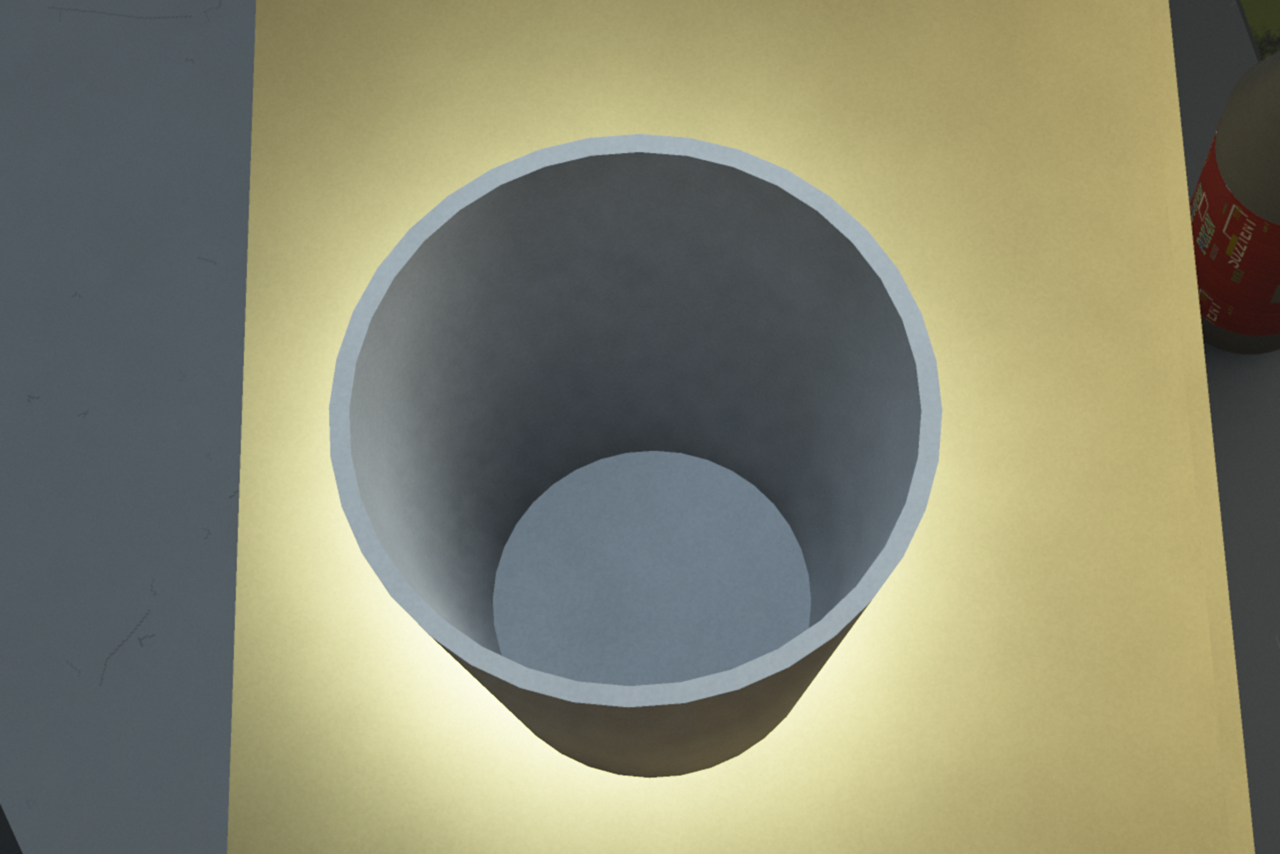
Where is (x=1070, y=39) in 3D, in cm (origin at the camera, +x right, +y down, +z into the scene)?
(8.2, -7.4, 52.2)

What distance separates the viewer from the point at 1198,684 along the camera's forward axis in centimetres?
47.7

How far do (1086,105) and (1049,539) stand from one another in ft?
0.286

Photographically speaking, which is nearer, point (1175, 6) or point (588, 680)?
point (588, 680)

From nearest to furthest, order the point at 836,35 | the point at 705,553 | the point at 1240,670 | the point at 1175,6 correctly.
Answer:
1. the point at 705,553
2. the point at 836,35
3. the point at 1240,670
4. the point at 1175,6

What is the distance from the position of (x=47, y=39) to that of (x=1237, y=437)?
15.68 inches

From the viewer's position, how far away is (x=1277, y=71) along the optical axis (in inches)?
28.48

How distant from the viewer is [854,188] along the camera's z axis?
51.3cm

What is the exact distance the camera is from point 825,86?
0.520m

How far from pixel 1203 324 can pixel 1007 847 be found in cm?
39.1

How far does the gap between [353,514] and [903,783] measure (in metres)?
0.129

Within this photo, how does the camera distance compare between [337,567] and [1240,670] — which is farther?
[1240,670]

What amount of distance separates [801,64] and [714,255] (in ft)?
0.337

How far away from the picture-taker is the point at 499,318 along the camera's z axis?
436 mm

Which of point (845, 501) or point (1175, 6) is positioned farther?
point (1175, 6)

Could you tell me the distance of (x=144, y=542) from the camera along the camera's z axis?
2.704 ft

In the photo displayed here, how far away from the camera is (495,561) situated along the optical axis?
482mm

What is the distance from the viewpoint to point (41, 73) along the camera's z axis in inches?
34.73

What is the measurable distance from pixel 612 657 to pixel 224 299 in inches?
15.85

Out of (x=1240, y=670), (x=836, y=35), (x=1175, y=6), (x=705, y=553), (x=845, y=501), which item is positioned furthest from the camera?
(x=1175, y=6)

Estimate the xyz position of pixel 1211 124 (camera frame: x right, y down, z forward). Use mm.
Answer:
(180, -96, 865)

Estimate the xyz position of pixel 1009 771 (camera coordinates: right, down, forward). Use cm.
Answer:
(6.4, 5.9, 47.2)

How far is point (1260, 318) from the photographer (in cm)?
81.0
